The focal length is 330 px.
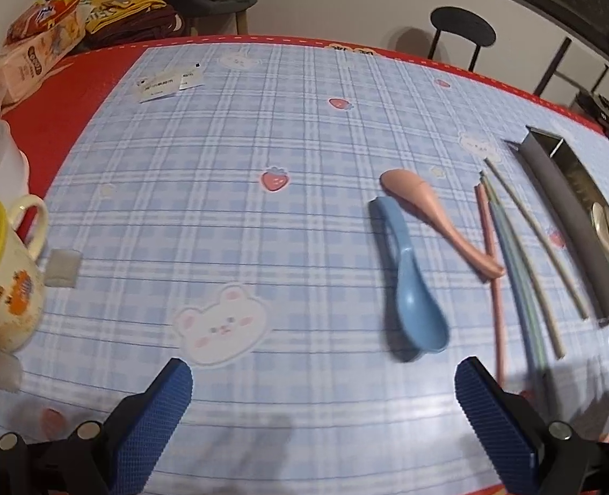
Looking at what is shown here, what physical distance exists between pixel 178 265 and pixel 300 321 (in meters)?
0.102

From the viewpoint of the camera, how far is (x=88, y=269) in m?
0.230

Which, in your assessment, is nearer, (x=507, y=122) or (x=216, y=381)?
(x=216, y=381)

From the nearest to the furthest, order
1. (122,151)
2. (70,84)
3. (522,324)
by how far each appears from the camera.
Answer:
(522,324) < (122,151) < (70,84)

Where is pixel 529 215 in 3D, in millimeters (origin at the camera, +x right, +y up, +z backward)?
(258, 42, -318)

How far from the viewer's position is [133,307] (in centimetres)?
21.8

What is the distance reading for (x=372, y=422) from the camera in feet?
0.631

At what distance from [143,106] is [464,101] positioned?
0.467 m

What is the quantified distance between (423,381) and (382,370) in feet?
0.107

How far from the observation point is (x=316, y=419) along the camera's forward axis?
19.1cm

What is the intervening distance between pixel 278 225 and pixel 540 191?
1.138ft

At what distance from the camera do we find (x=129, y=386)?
18.7 cm

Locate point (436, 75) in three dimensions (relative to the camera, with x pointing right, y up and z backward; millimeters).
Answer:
(225, 307, -492)

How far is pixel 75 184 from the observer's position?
27.7cm

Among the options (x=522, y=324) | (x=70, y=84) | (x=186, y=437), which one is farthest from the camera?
(x=70, y=84)

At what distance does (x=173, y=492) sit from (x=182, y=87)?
43.0 cm

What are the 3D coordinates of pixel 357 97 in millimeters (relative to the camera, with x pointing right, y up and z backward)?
(67, 199, -401)

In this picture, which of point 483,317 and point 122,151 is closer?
point 483,317

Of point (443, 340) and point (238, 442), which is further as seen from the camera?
point (443, 340)

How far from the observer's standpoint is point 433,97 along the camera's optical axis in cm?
43.8

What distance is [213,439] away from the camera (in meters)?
0.176

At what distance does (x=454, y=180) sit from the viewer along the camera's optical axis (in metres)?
0.333

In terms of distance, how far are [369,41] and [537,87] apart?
0.904m
